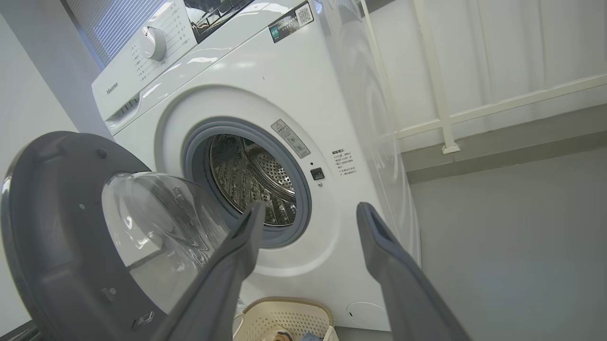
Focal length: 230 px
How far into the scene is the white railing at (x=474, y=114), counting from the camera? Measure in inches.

40.2 in

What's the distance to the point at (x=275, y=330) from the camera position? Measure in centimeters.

63.7 cm

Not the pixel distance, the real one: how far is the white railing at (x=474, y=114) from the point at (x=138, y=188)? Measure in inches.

48.7 in

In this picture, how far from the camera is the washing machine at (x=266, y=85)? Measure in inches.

14.7 in

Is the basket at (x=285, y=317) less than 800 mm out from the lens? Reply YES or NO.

YES

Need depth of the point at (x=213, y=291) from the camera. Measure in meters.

0.066 m

